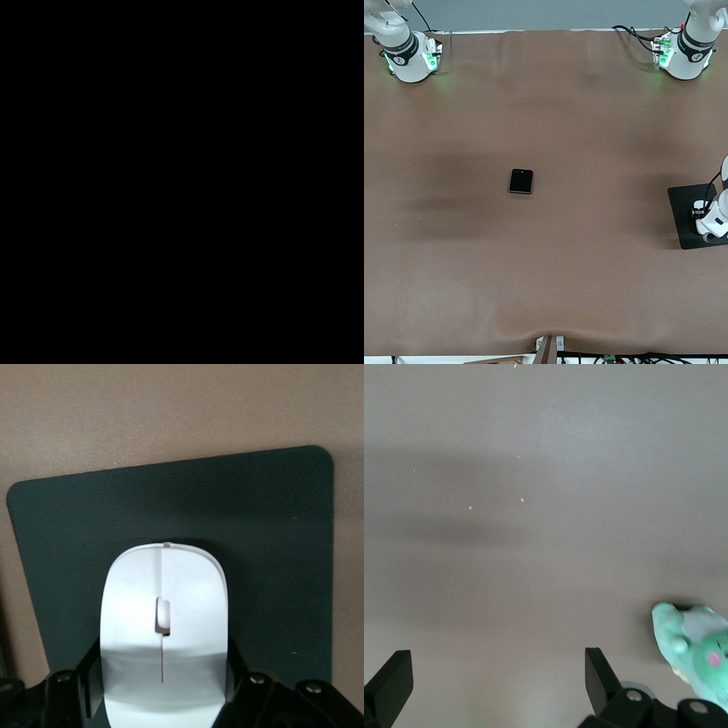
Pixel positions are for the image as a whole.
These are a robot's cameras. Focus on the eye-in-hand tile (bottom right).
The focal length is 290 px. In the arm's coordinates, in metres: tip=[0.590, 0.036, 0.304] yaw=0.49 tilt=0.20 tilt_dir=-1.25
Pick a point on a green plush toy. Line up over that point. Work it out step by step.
Green plush toy: pixel (713, 658)
Going straight down, the gripper lands at: (515, 525)
Offset right in the image ≈ 0.251 m
Offset up in the image ≈ -0.141 m
Image right, in the arm's axes = (cos(yaw), sin(yaw)) = (cos(0.49), sin(0.49)) = (0.882, 0.471)
Image up, in the arm's axes = (-sin(yaw), cos(yaw)) = (-0.471, 0.882)
Move = offset right * image right + offset up * image up = 0.251 * (0.882, 0.471) + (-0.141) * (-0.471, 0.882) = (0.288, -0.006) m
Goal = tip + move = (0.590, 0.036) + (0.288, -0.006) = (0.878, 0.030) m
Distance to move = sqrt(0.288^2 + (-0.006)^2) = 0.288 m
Lined up before the move (within 0.02 m)? 0.288 >= 0.02, so no
